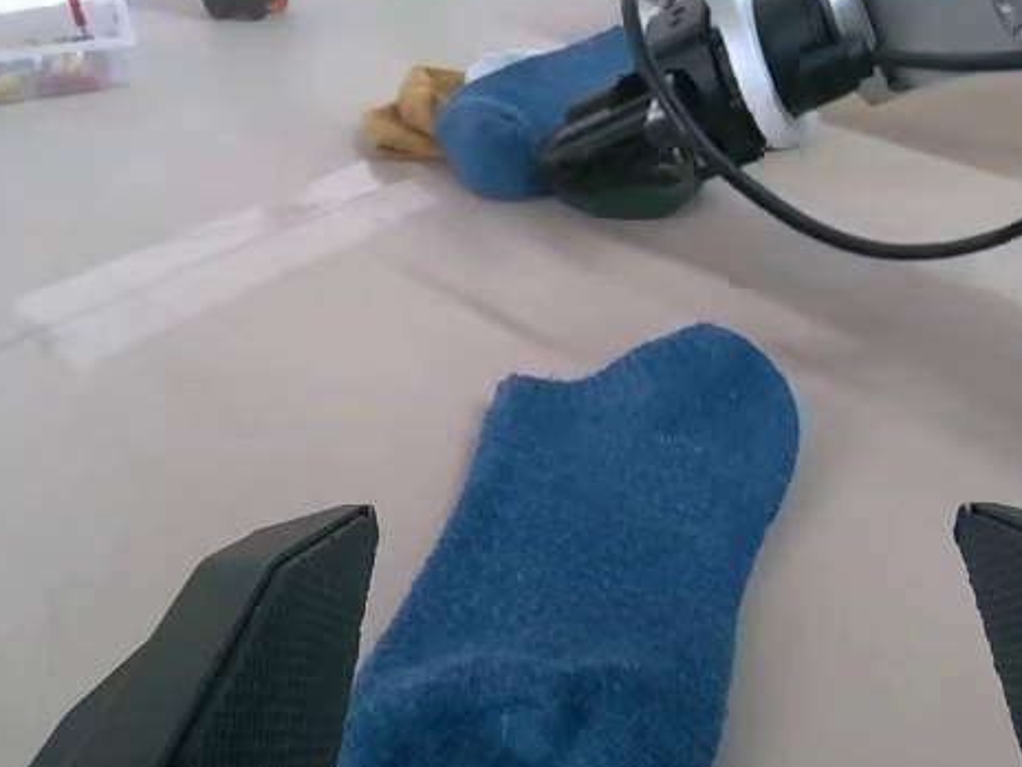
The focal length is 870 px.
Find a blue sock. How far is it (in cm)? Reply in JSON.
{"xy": [536, 713], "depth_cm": 16.9}
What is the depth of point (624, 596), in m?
0.202
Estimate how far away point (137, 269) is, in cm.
33.3
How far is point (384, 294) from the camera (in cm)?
32.3
